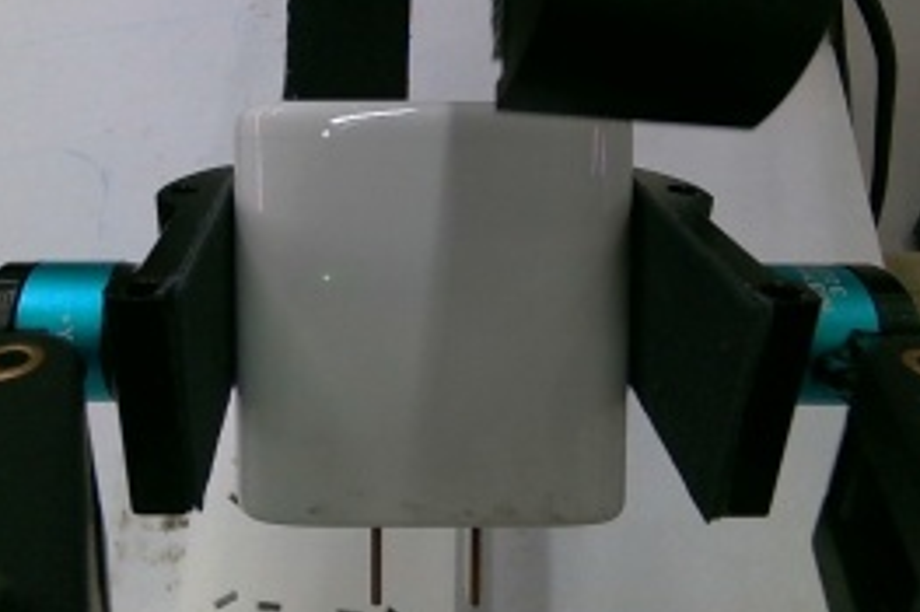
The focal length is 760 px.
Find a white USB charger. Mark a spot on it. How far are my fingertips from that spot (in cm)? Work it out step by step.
Where the fingertips would meet: at (421, 267), depth ≈ 11.4 cm
White USB charger: at (439, 323), depth ≈ 8.6 cm
Forward = object depth - fingertip depth = 8.6 - 11.4 = -2.8 cm
Right of the fingertips ≈ 0.0 cm
Down from the fingertips ≈ 0.5 cm
Total distance = sqrt(forward^2 + right^2 + down^2) = sqrt((-2.8)^2 + 0.0^2 + 0.5^2) = 2.8 cm
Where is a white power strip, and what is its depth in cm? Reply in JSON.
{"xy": [194, 603], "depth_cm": 23.4}
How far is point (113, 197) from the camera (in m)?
0.351
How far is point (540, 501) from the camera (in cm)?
8.8
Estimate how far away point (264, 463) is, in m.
0.090
